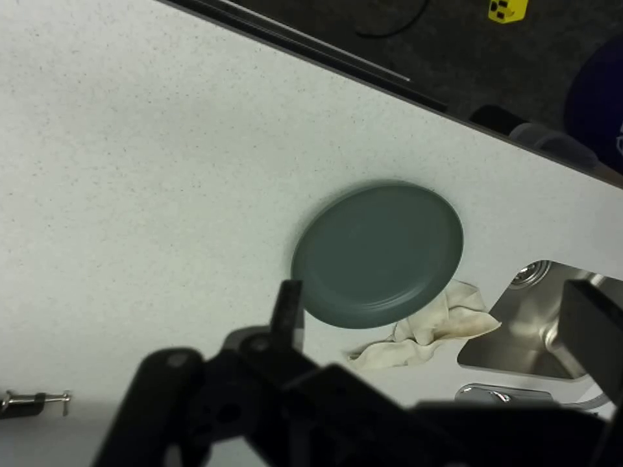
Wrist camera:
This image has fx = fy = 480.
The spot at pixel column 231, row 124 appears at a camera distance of 21.8 in.
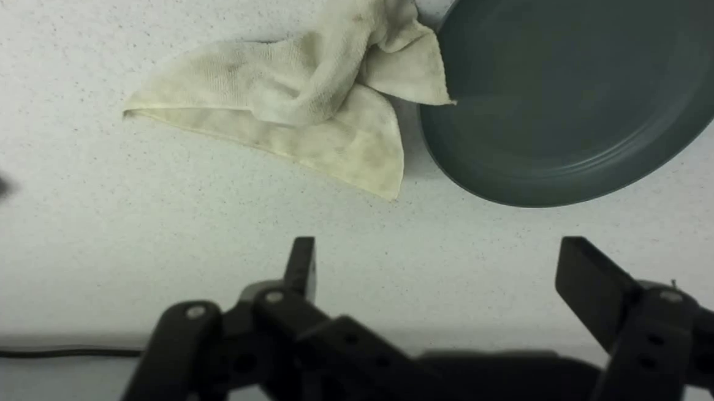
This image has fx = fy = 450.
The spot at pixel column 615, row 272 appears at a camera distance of 5.1 in.
